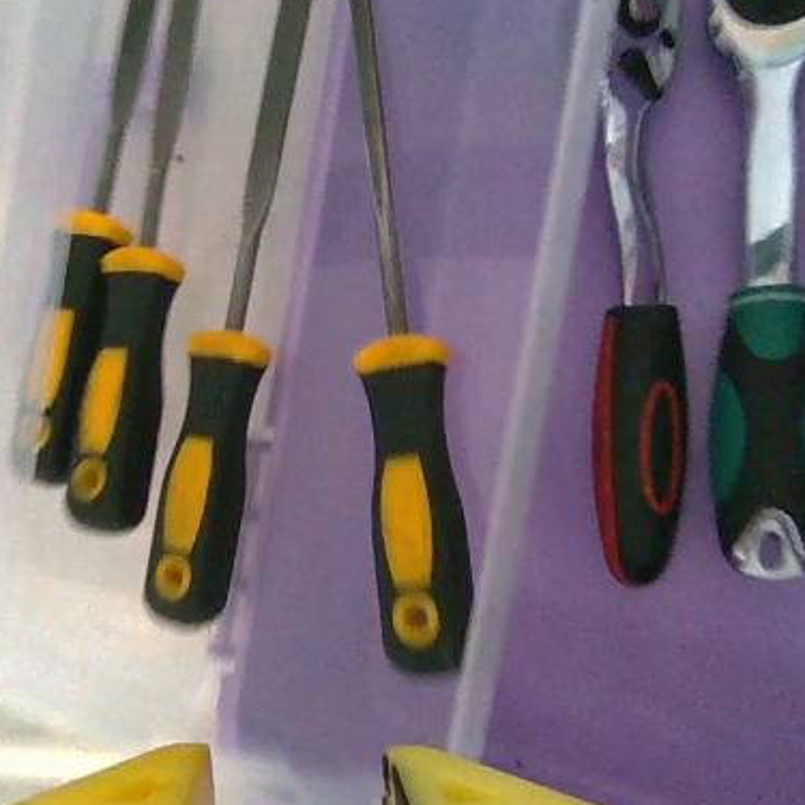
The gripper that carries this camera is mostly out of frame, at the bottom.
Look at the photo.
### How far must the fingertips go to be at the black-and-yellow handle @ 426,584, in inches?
2.3 inches.

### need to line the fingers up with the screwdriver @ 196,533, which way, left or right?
Left.

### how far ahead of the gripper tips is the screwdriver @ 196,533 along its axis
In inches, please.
3.1 inches.

